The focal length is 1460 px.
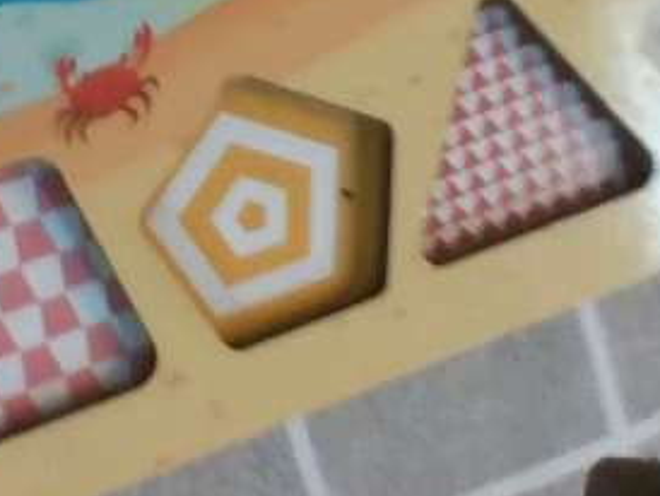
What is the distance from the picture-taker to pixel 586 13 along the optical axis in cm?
20.7

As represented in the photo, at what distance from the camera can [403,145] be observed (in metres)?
0.201

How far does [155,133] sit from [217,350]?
0.103 feet

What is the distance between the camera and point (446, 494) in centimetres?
21.6

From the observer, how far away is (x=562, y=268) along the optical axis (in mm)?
214

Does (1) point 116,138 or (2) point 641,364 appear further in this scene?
(2) point 641,364

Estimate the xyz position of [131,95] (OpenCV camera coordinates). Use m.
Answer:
(-0.025, -0.020, 0.187)

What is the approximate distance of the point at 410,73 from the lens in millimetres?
200

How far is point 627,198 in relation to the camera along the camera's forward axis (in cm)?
21.5

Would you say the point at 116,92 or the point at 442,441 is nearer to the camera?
the point at 116,92

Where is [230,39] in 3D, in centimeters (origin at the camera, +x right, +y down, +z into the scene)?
(-1.3, -2.7, 19.0)

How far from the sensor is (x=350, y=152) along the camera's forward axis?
19.9 centimetres

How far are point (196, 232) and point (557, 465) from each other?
6.7cm

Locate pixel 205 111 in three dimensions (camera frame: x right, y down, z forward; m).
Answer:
(-0.016, -0.018, 0.190)

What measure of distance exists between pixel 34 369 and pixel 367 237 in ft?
0.160

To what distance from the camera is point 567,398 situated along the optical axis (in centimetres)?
22.0

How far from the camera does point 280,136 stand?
0.639 ft

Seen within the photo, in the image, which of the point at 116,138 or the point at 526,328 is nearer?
the point at 116,138

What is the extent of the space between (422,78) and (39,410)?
6.8cm

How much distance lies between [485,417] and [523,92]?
1.86 inches
